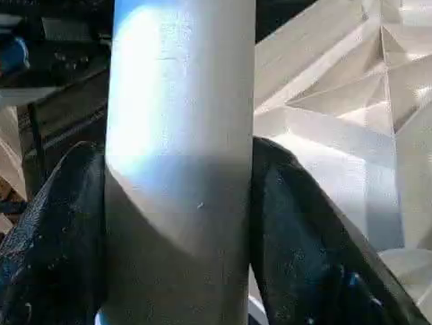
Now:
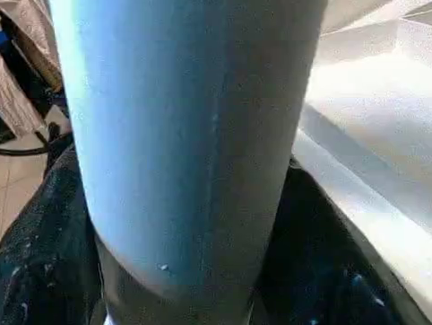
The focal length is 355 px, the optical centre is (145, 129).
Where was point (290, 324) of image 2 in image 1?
on the gripper
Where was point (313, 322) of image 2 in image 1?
on the gripper
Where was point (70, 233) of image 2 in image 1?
on the gripper
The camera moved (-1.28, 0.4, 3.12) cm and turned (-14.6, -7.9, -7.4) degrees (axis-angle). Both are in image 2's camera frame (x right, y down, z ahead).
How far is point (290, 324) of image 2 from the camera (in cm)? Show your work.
Same point in image 1: it moves with the camera, so can't triangulate
Depth by eye ≈ 6.8 cm
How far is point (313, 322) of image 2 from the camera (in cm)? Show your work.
Same point in image 1: it moves with the camera, so can't triangulate
Depth by eye ≈ 6.3 cm
